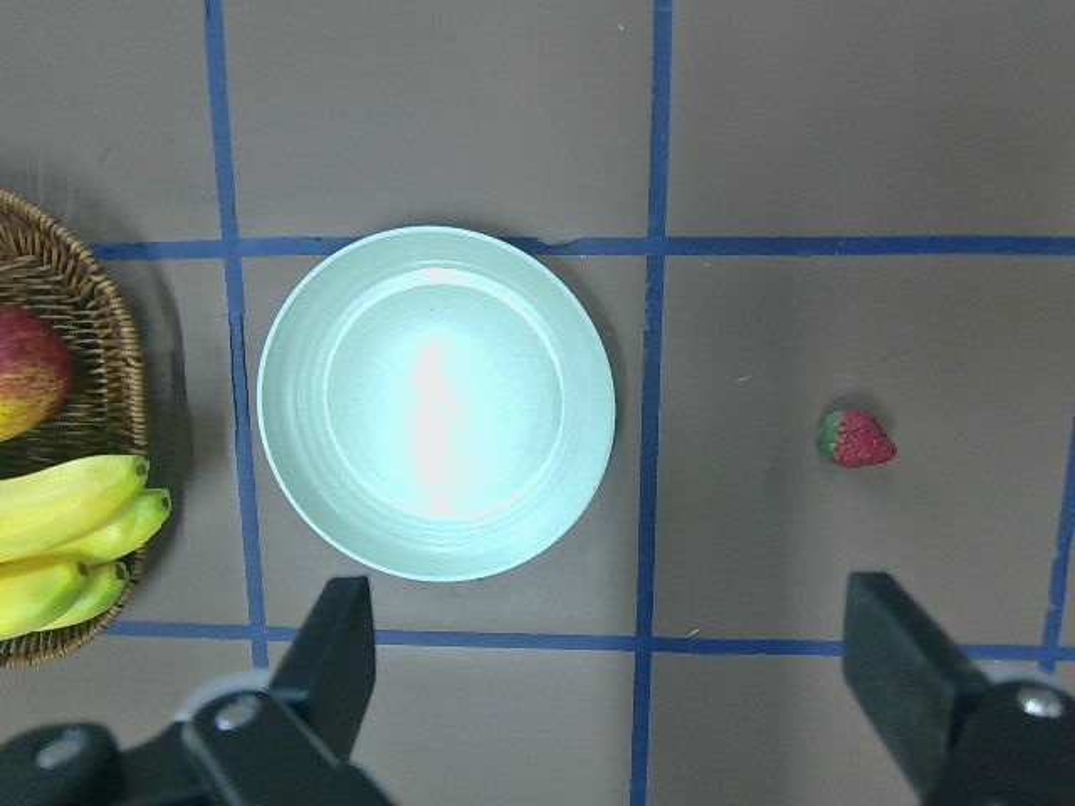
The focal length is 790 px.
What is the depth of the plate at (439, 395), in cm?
43.3
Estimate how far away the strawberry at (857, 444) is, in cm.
41.6
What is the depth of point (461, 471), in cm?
45.0
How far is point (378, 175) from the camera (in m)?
0.428
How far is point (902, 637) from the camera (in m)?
0.120
